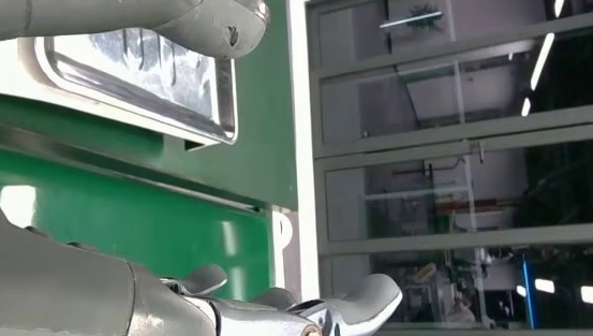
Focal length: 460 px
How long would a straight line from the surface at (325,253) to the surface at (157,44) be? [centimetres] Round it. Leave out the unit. 307
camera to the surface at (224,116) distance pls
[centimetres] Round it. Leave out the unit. 44
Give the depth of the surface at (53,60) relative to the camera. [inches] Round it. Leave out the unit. 10
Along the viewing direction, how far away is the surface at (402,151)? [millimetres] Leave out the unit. 3208
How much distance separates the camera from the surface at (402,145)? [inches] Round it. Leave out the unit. 126
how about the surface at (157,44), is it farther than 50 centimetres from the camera nope
